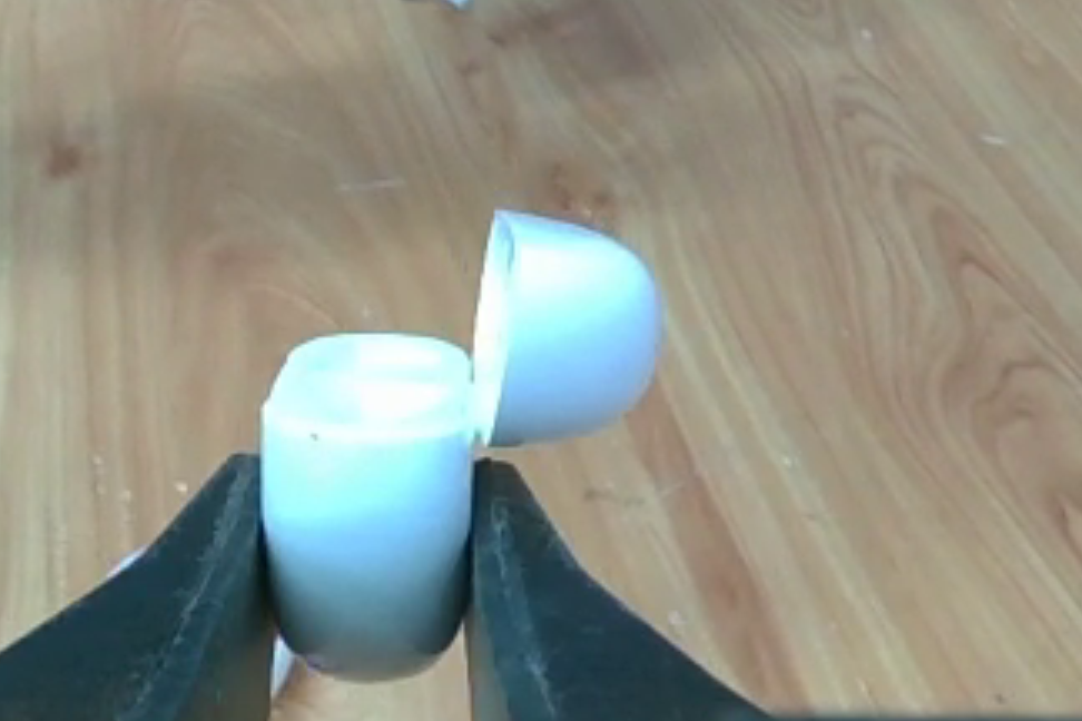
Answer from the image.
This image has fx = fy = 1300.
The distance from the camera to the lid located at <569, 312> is 121 mm.
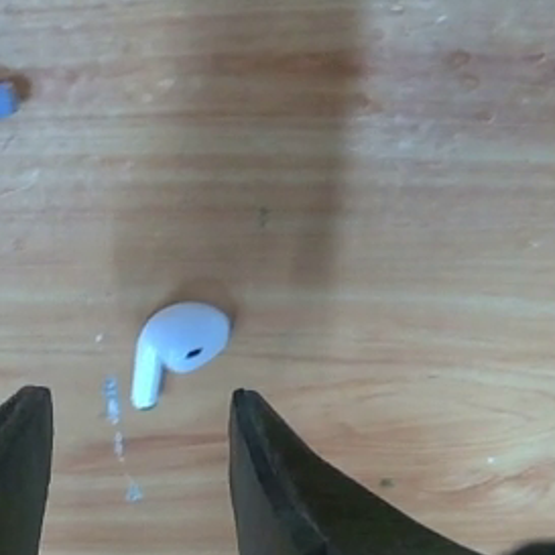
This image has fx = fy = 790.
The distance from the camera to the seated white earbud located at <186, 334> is 170 mm.
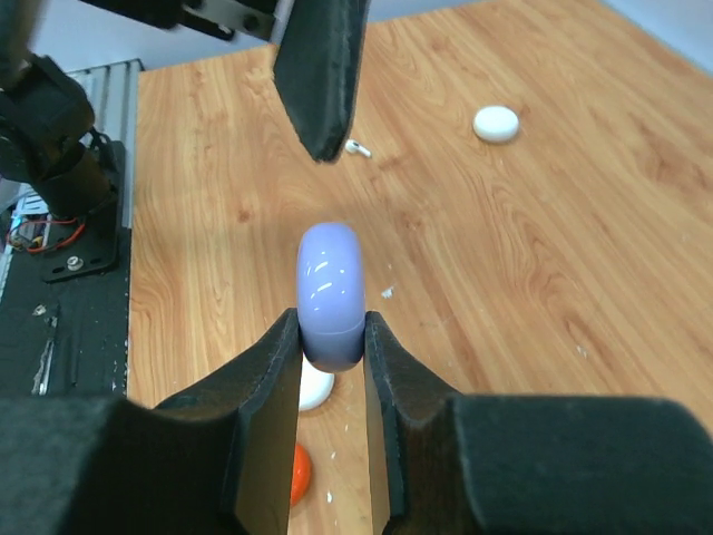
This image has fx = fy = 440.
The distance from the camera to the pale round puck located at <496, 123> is 478 mm.
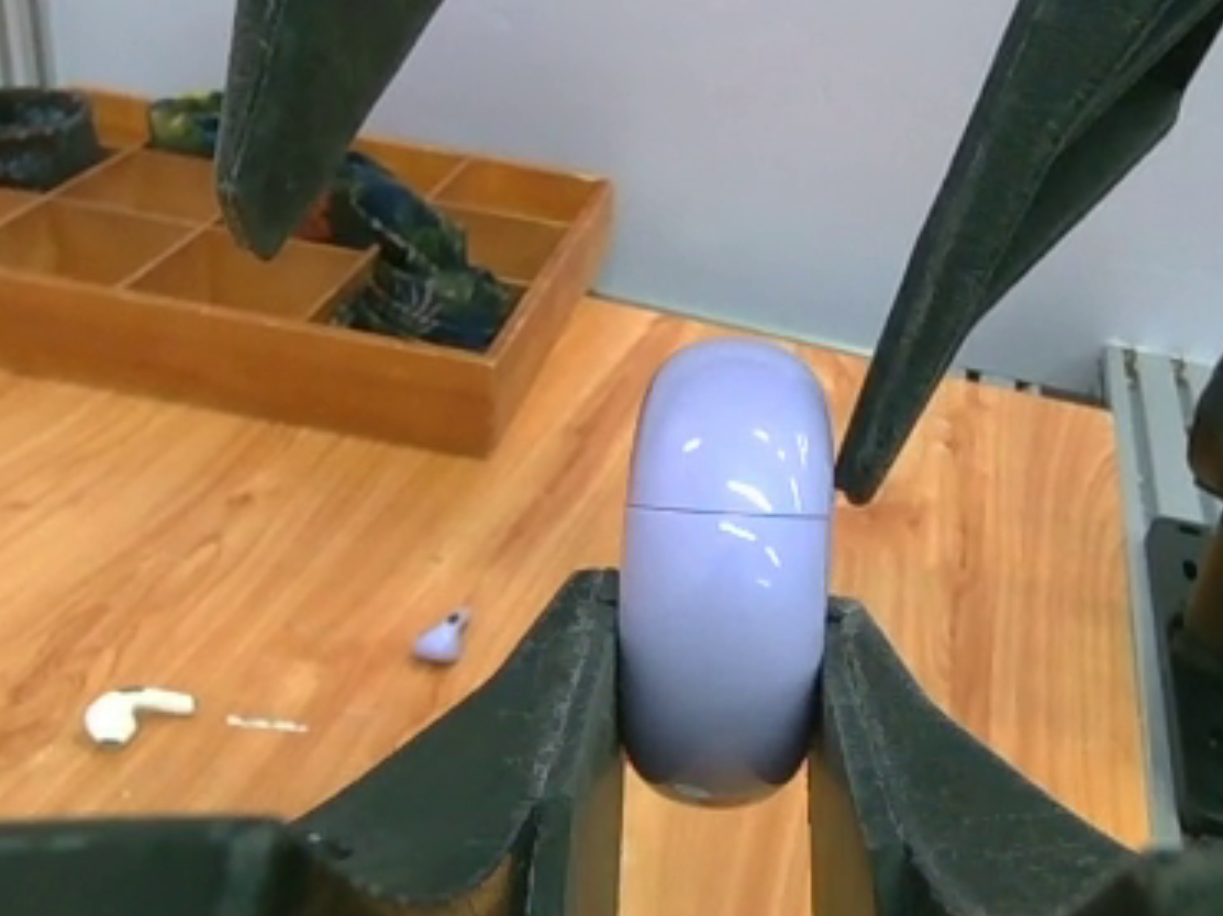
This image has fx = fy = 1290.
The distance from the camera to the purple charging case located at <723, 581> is 117 mm.
